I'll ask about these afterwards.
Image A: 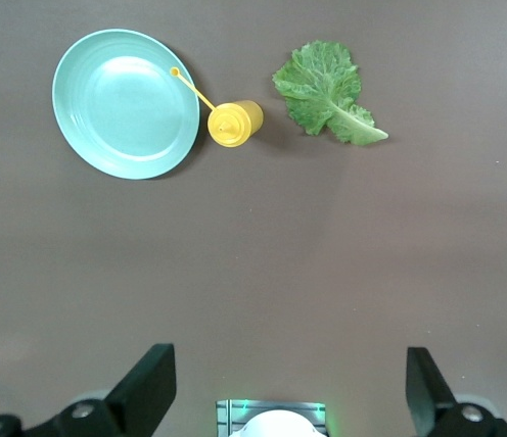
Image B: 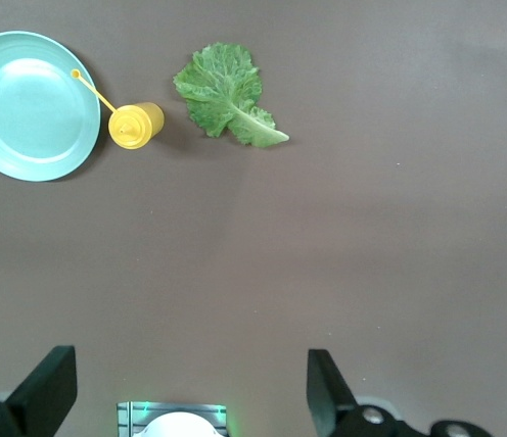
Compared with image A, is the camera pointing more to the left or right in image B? right
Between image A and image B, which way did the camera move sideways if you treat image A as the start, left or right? right
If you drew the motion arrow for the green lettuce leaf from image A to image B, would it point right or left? left
